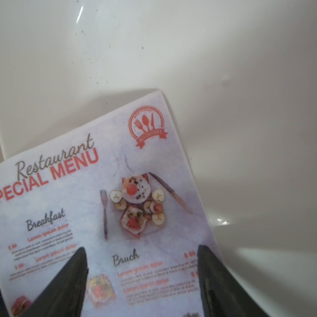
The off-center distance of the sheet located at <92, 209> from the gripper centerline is 3.1 cm to the left.
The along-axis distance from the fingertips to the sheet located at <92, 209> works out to 1.8 cm.
